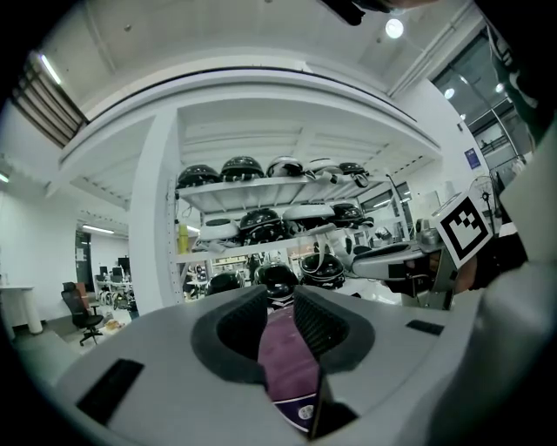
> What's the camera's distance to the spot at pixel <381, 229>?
Roughly 413 cm
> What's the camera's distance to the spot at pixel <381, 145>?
Roughly 203 cm
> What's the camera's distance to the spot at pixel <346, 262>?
Roughly 102 cm
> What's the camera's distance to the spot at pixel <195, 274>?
Roughly 311 cm
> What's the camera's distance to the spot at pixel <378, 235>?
Roughly 413 cm
